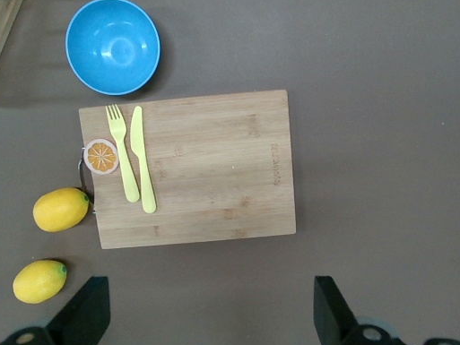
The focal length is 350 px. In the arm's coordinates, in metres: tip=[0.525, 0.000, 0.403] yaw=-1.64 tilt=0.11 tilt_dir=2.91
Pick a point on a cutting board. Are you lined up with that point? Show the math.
Cutting board: at (218, 148)
Where the gripper would land: (232, 143)
Gap right in the picture ≈ -0.022 m
Gap up in the picture ≈ -0.008 m
Picture right, in the arm's axes = (cos(yaw), sin(yaw)) = (cos(-1.64), sin(-1.64)) = (-0.069, -0.998)
Picture up, in the arm's axes = (-sin(yaw), cos(yaw)) = (0.998, -0.069)
Move = gap right * picture right + gap up * picture up = -0.022 * (-0.069, -0.998) + (-0.008) * (0.998, -0.069) = (-0.006, 0.023) m
New position = tip + move = (0.525, 0.000) + (-0.006, 0.023) = (0.519, 0.023) m
Length of the move = sqrt((-0.006)^2 + 0.023^2) = 0.024 m
Lined up (within 0.02 m)? 0.024 >= 0.02, so no
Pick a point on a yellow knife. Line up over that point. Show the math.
Yellow knife: at (136, 128)
Where the gripper would land: (232, 143)
Gap right in the picture ≈ -0.150 m
Gap up in the picture ≈ 0.027 m
Picture right, in the arm's axes = (cos(yaw), sin(yaw)) = (cos(-1.64), sin(-1.64)) = (-0.069, -0.998)
Picture up, in the arm's axes = (-sin(yaw), cos(yaw)) = (0.998, -0.069)
Move = gap right * picture right + gap up * picture up = -0.150 * (-0.069, -0.998) + 0.027 * (0.998, -0.069) = (0.037, 0.148) m
New position = tip + move = (0.525, 0.000) + (0.037, 0.148) = (0.562, 0.148) m
Length of the move = sqrt(0.037^2 + 0.148^2) = 0.153 m
Lined up before the move (within 0.02 m)? 0.153 >= 0.02, so no
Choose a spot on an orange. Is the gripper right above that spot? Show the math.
Orange: at (100, 153)
Where the gripper would land: (232, 143)
Gap right in the picture ≈ -0.211 m
Gap up in the picture ≈ -0.013 m
Picture right, in the arm's axes = (cos(yaw), sin(yaw)) = (cos(-1.64), sin(-1.64)) = (-0.069, -0.998)
Picture up, in the arm's axes = (-sin(yaw), cos(yaw)) = (0.998, -0.069)
Move = gap right * picture right + gap up * picture up = -0.211 * (-0.069, -0.998) + (-0.013) * (0.998, -0.069) = (0.002, 0.211) m
New position = tip + move = (0.525, 0.000) + (0.002, 0.211) = (0.527, 0.211) m
Length of the move = sqrt(0.002^2 + 0.211^2) = 0.211 m
Lined up (within 0.02 m)? 0.211 >= 0.02, so no
